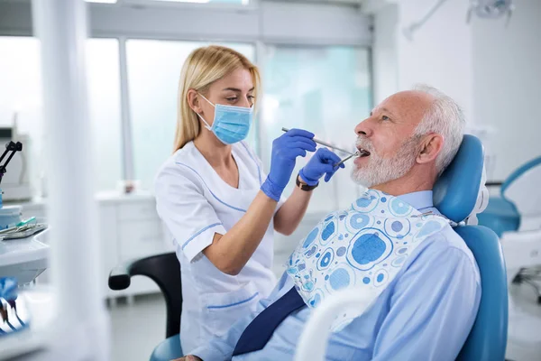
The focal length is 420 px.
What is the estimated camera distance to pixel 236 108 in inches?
52.9

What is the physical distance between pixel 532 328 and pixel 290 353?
1.97 meters

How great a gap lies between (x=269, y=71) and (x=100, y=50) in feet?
4.84

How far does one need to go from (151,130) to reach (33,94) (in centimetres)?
339

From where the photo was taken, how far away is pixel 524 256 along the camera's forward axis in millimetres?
2521

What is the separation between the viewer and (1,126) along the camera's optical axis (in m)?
1.61

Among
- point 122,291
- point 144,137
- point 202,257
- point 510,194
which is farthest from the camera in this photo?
point 144,137

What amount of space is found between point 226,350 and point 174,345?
0.24 metres

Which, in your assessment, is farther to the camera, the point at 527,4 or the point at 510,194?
the point at 527,4

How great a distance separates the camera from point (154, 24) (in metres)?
3.52

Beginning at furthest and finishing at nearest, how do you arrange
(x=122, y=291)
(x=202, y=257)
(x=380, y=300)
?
1. (x=122, y=291)
2. (x=202, y=257)
3. (x=380, y=300)

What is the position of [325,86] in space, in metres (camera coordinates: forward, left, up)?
(4.12, -0.54, 0.92)

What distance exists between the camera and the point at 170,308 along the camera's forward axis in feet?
4.63

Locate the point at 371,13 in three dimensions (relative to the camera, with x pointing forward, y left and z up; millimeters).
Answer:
(4059, -970, 1614)

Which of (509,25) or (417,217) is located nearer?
(417,217)

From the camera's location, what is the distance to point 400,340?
873 mm

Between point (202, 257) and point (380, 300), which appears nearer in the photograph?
point (380, 300)

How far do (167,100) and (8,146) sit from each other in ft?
8.77

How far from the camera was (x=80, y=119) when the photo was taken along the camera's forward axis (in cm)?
33

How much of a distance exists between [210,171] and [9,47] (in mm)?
633

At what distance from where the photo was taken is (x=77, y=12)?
327mm

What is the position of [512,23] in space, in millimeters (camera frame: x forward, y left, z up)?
(4176, -2404, 1562)

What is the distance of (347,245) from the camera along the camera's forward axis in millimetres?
1140
